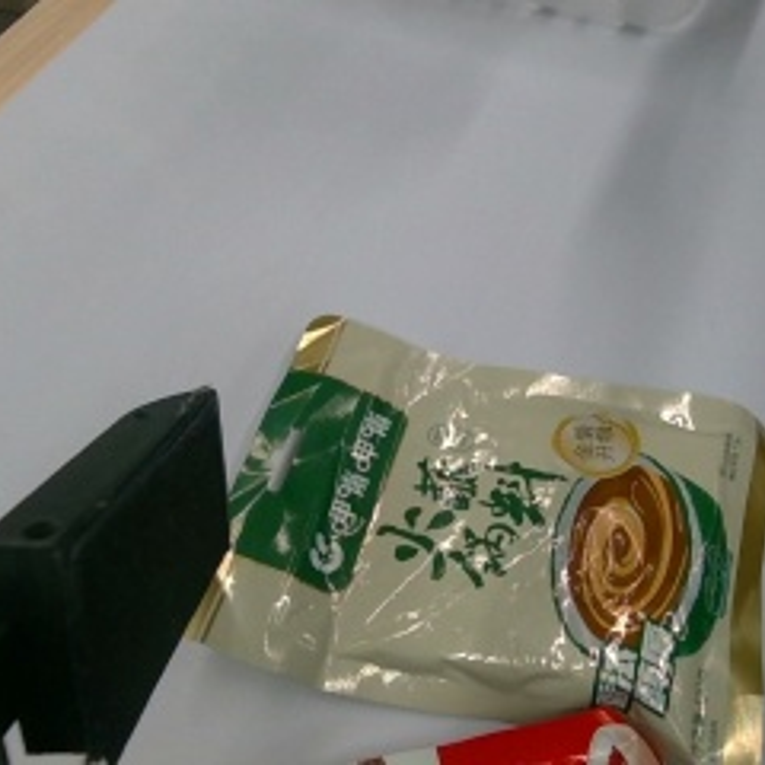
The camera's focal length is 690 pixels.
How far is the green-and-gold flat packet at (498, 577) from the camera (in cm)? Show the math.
Real span ≈ 12.2 cm
Edges: (469, 714), (543, 374)
Span in the image = sqrt((543 - 469)^2 + (714 - 374)^2) = 348 px
Distance = focal length * real span / span in the image = 690 * 12.2 / 348 = 24.2 cm
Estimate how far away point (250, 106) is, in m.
0.37
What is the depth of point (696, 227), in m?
0.30
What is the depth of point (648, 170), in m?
0.31
